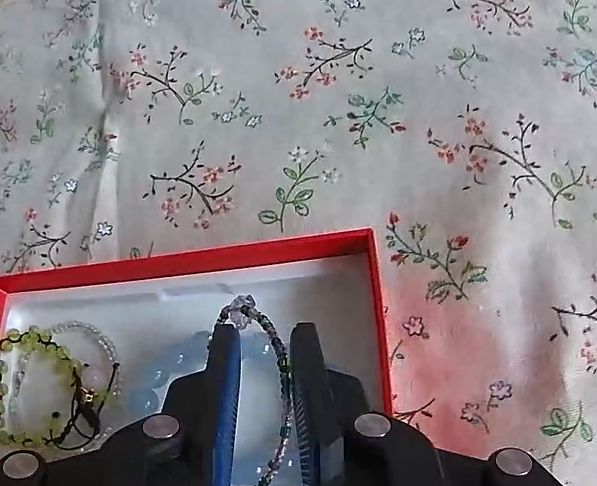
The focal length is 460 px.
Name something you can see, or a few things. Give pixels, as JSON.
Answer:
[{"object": "yellow-green bracelet", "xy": [33, 342]}, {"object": "thin beaded bracelet", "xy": [283, 368]}, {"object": "blue bracelet", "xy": [182, 361]}]

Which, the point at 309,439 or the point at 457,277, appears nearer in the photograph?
the point at 309,439

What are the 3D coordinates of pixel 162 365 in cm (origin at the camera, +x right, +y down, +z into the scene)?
(-5.1, 4.7, 16.6)

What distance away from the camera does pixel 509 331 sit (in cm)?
17.4

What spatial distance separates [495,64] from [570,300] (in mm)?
135

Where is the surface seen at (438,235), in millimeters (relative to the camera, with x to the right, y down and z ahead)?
(63, -3, 201)

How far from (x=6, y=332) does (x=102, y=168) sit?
0.118 meters

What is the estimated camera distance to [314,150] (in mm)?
233

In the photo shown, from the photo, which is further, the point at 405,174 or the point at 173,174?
the point at 173,174

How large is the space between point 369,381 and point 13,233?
23.9cm

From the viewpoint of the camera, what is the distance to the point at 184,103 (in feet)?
0.890

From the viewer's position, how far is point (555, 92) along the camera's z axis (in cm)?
21.0

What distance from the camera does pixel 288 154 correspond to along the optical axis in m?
0.235

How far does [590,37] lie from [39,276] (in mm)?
323

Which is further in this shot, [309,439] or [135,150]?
[135,150]

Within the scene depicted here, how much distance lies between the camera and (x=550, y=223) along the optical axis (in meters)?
0.188

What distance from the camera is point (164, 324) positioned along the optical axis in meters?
0.176

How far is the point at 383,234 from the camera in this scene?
0.692ft
